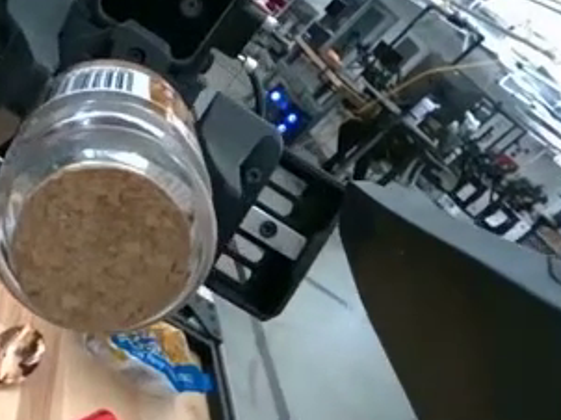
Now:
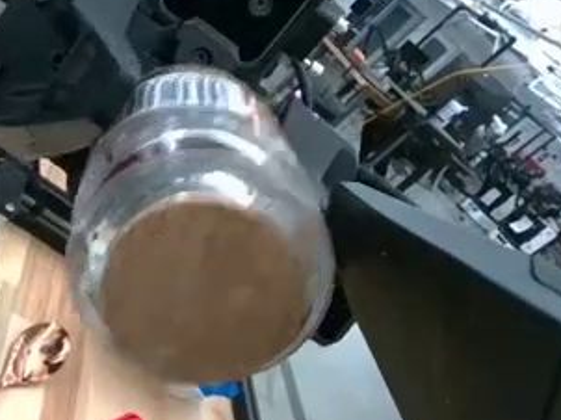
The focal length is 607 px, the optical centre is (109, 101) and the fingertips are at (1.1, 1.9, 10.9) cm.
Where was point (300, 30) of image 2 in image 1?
[228, 29]
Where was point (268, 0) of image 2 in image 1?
[198, 2]
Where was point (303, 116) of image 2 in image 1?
[227, 105]
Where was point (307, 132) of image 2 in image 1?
[229, 120]
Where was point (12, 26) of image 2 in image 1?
out of view
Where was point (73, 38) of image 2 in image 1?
[6, 42]
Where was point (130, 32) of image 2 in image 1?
[64, 35]
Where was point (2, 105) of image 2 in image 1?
out of view
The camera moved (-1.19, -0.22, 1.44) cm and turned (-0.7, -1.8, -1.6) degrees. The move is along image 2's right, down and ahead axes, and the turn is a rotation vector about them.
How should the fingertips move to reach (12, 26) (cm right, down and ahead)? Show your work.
Same point in image 1: out of view, so can't triangulate
Depth by eye: about 17.0 cm
Right of the camera = (x - centre x) * depth / focal length = (12 - 109) * 17.0 / 607 = -2.7 cm
Down from the camera = (y - centre y) * depth / focal length = (26 - 101) * 17.0 / 607 = -2.1 cm
From the fingertips = (right, down, depth) - fingertips = (-2.7, -2.1, 17.0) - (1.1, 1.9, 10.9) = (-3.8, -4.0, 6.1) cm
Between the fingers? no
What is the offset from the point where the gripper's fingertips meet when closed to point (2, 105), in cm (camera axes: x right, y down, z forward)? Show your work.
Same point in image 1: out of view, so can't triangulate
Depth by eye: about 16.4 cm
Right of the camera = (x - centre x) * depth / focal length = (2 - 109) * 16.4 / 607 = -2.9 cm
Down from the camera = (y - centre y) * depth / focal length = (105 - 101) * 16.4 / 607 = 0.1 cm
From the fingertips = (right, down, depth) - fingertips = (-2.9, 0.1, 16.4) - (1.1, 1.9, 10.9) = (-4.0, -1.8, 5.5) cm
Between the fingers? no
